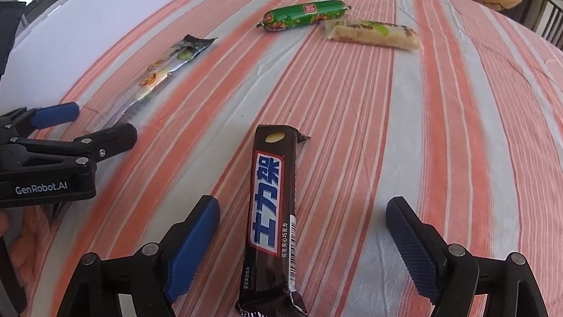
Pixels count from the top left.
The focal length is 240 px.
**Can you tell how far the blue-and-white label located at 267,165 is from the camera (centimeters)?**
11.5 cm

**Give your best guess for how wide the blue-and-white label located at 267,165 is. Use centimeters.**
1.3 cm

